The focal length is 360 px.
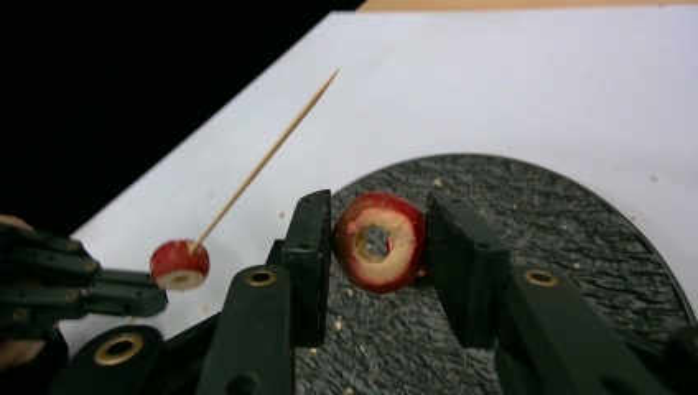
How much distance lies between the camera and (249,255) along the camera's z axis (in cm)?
28.2

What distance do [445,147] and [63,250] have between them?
0.264 m

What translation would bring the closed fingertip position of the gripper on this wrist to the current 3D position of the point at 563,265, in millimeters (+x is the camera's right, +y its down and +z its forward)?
(92, 26, 54)

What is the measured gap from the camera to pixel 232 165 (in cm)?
38.6

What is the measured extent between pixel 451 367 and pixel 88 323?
1.040 feet

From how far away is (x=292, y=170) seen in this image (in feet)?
1.093

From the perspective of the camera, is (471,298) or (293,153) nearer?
(471,298)

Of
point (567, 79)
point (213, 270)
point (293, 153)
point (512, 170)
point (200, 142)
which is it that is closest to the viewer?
point (512, 170)

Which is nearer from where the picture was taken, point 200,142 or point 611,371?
point 611,371

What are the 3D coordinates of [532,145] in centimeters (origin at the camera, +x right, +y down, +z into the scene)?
(12.2, -3.4, 23.5)

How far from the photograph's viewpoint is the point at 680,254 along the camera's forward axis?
163 millimetres

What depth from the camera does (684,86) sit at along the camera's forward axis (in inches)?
8.44

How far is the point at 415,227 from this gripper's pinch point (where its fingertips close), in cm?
2.9

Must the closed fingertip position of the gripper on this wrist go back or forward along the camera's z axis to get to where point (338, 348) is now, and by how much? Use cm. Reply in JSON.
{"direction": "forward", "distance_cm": 8.0}

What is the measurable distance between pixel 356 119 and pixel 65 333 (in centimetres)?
32.9

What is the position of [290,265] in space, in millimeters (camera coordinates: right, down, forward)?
(-12, 14, 74)

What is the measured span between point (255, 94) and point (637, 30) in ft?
1.324

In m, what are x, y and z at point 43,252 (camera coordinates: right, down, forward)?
(-0.184, 0.034, 0.214)

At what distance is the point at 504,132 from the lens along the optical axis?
0.827 ft

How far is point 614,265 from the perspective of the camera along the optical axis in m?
0.154

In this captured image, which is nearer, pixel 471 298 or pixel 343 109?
pixel 471 298

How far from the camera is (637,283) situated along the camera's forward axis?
0.476ft

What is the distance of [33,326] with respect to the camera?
7.76 inches

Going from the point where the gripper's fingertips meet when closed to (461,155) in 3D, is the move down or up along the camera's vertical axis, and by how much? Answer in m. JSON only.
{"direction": "up", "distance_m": 0.033}

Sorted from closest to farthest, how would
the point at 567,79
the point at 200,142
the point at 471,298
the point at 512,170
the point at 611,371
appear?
the point at 611,371, the point at 471,298, the point at 512,170, the point at 567,79, the point at 200,142

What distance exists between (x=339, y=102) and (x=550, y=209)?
0.246 meters

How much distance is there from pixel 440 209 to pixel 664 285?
0.118m
